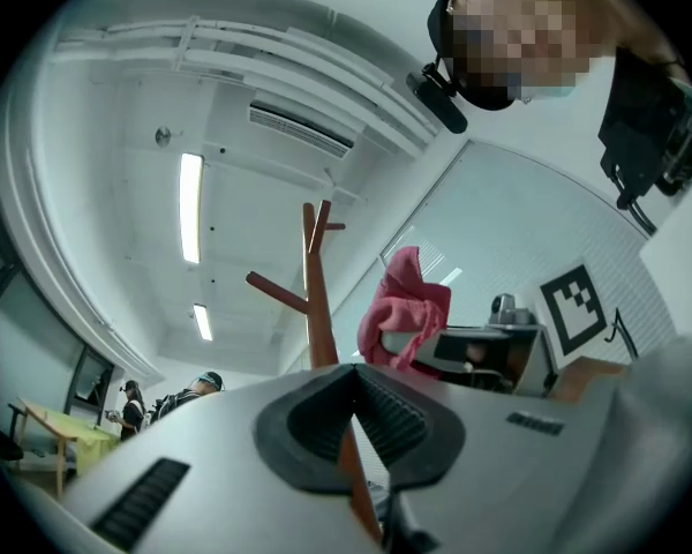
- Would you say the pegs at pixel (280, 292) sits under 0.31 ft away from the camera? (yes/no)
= No
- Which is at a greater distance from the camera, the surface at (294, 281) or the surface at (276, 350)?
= surface at (276, 350)
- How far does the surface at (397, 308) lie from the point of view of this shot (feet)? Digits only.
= 0.5
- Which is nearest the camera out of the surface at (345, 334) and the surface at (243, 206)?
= surface at (345, 334)
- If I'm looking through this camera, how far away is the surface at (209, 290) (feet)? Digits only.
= 8.8
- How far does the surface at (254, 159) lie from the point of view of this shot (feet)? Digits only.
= 5.0
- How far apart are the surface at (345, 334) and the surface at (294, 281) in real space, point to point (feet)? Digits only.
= 5.4
